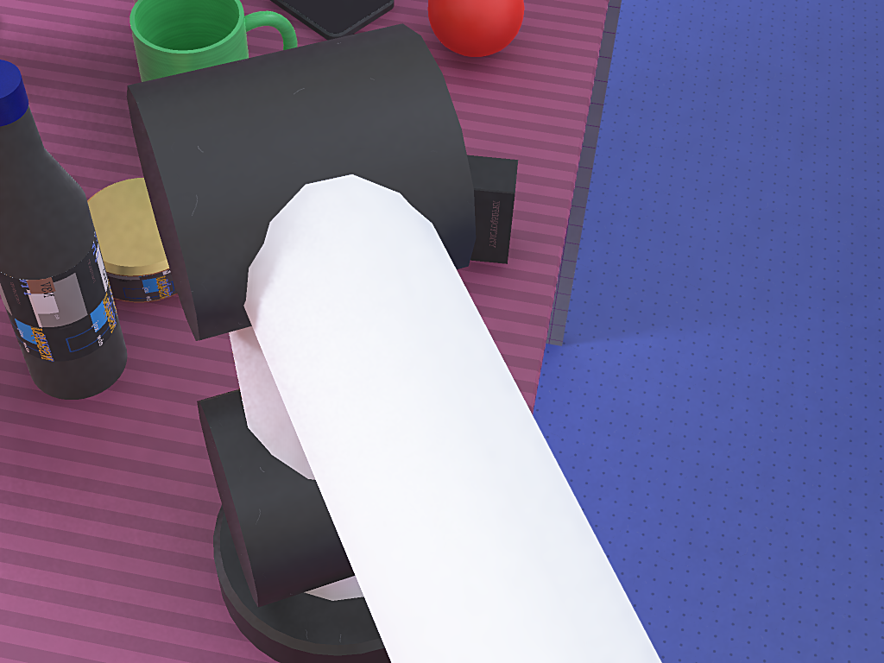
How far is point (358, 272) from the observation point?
1.557 feet

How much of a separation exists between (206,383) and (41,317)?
0.117 meters

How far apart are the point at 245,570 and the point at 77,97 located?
455 mm

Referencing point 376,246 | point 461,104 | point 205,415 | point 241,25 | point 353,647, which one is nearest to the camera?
point 376,246

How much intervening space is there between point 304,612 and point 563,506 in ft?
0.943

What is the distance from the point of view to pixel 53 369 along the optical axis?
782 millimetres

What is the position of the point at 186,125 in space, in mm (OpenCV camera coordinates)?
(-95, -76, 491)

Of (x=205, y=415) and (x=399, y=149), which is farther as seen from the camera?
(x=205, y=415)

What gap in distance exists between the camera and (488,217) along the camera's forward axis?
85.0 cm

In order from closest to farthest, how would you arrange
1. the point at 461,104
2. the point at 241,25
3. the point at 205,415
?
the point at 205,415, the point at 241,25, the point at 461,104

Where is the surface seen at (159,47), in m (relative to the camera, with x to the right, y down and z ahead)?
(-0.184, -0.185, 0.862)

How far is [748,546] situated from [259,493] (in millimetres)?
1176

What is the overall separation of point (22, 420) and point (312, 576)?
0.859ft

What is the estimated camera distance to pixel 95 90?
3.195 feet

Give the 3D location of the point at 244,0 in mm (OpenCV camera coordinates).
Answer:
(-155, -260, 1041)

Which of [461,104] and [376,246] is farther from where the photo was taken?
[461,104]

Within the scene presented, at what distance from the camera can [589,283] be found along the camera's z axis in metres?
1.918

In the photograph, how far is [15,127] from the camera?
65.3 centimetres

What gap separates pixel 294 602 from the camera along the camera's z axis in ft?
2.274

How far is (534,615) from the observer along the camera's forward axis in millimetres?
408

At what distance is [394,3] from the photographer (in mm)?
1045

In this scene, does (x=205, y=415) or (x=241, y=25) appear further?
(x=241, y=25)

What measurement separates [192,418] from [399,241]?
35.4cm
